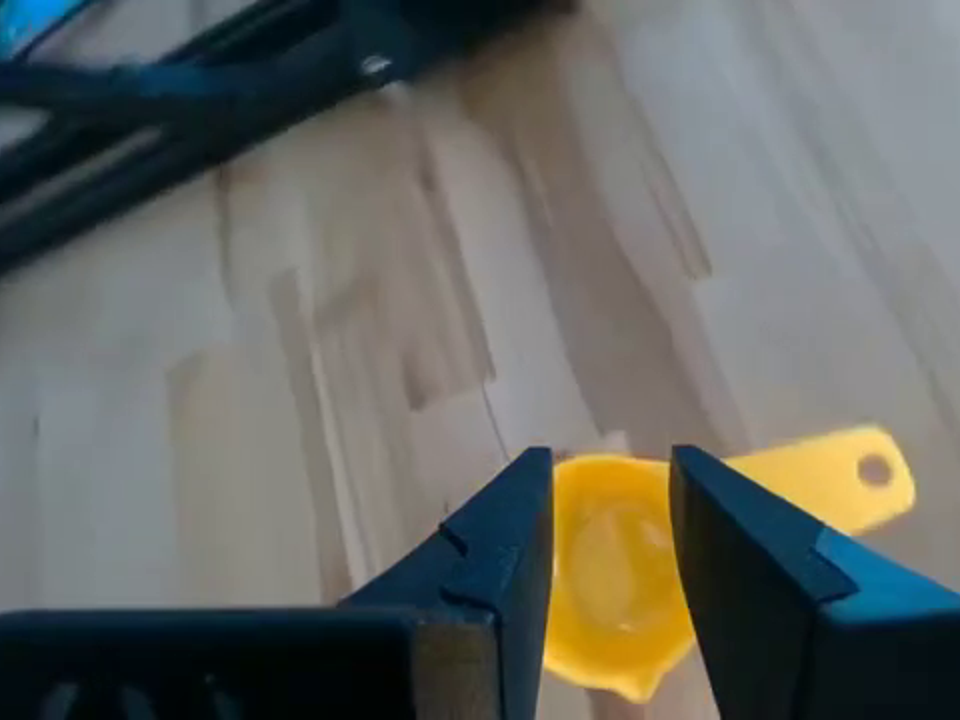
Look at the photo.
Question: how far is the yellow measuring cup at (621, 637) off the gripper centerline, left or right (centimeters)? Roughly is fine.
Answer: From here, 1 centimeter right.

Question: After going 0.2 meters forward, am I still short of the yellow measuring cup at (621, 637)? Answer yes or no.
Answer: No.

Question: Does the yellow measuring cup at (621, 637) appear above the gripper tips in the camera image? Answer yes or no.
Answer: No.

